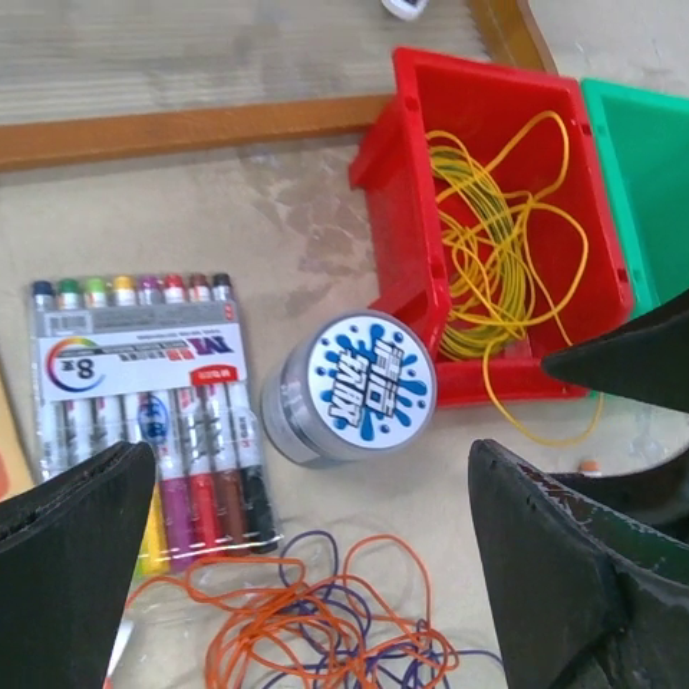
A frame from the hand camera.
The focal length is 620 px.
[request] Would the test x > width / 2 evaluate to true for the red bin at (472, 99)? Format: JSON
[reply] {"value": "yes"}
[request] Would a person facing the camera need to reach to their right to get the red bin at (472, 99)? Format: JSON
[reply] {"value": "no"}
